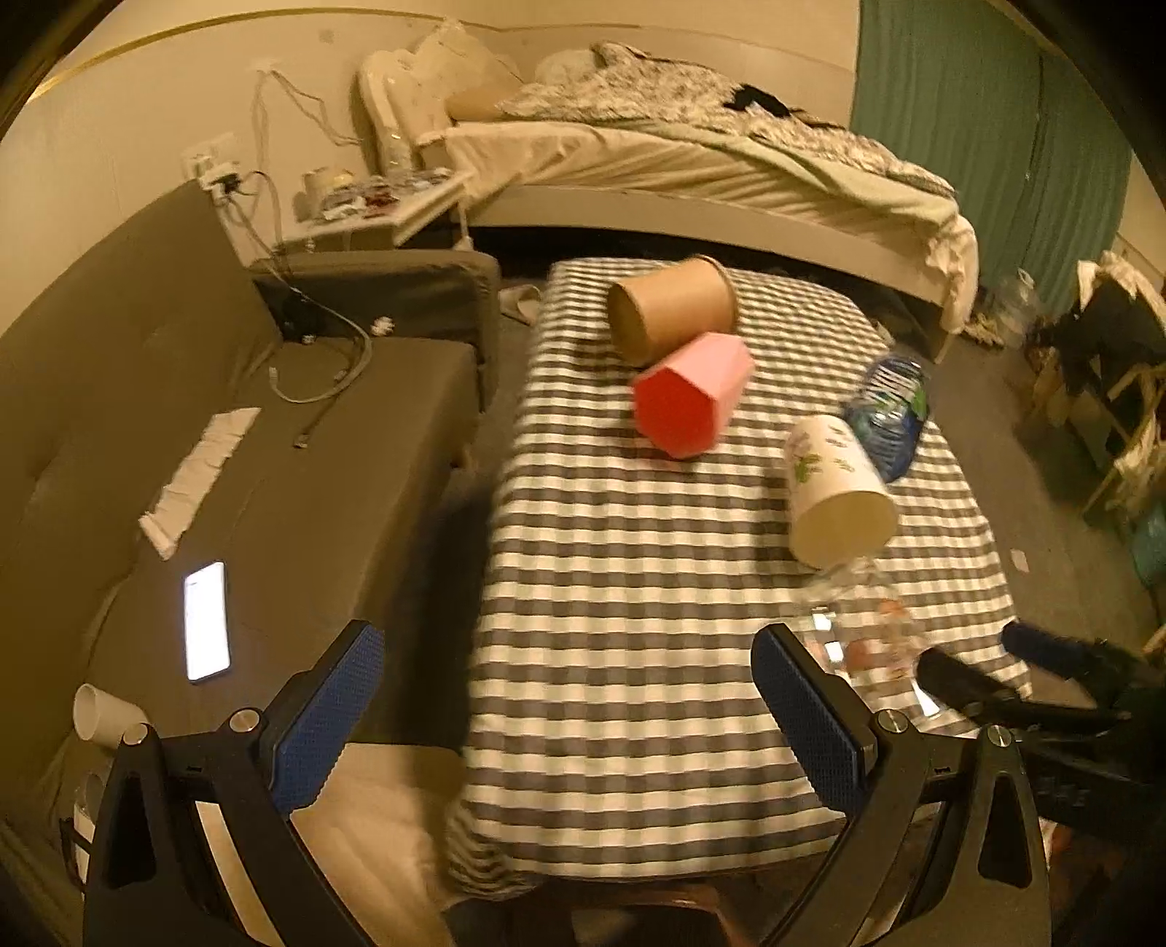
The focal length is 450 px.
Prompt: Tell me how wide the pink faceted cup at [689, 398] is. Reply in plain English.
Response: Just about 59 mm.

Prompt: Out of the white printed cup at [839, 492] and the lit phone, which is closer in? Reply in plain English.
Response: The white printed cup is the nearer one.

Prompt: i need the depth for the grey sofa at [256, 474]
Reply in plain English.
Response: Looks like 571 mm.

Prompt: Compare the depth of the bed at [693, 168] and the pink faceted cup at [689, 398]. Which is farther? Reply in plain English.
Response: It's the bed.

Prompt: Tell me: the brown paper cup at [671, 310] or the checked tablecloth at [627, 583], which is nearer the camera? Reply in plain English.
Response: I'd say the checked tablecloth.

